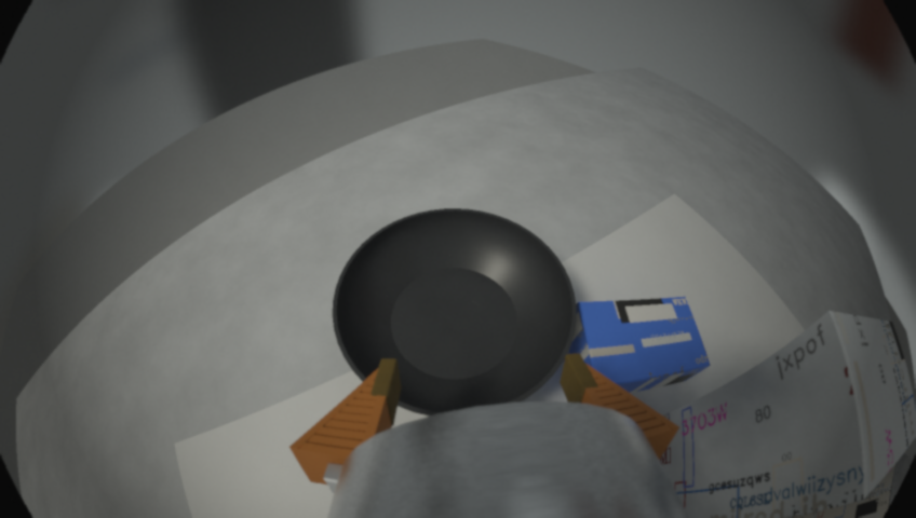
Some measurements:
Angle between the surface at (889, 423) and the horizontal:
0°
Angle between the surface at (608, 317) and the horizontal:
0°
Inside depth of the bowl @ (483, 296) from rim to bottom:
3 cm
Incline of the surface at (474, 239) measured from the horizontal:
46°
